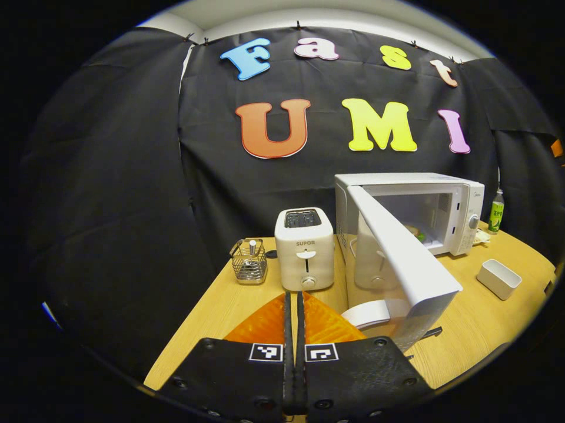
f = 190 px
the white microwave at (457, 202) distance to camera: 13 inches
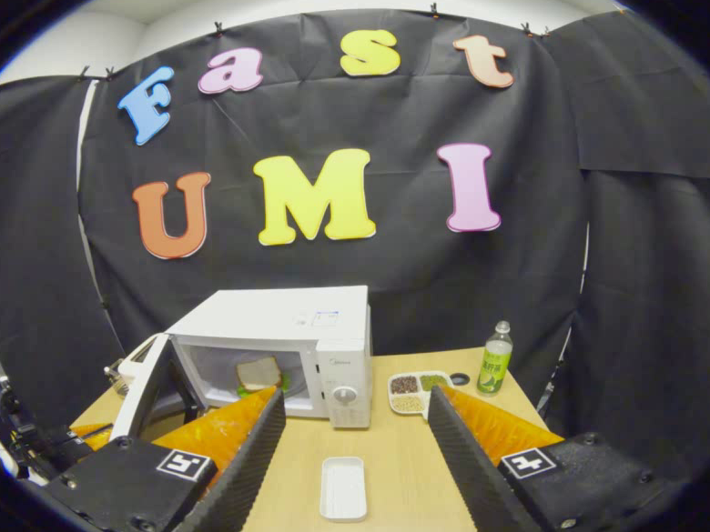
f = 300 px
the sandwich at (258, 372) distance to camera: 25 inches
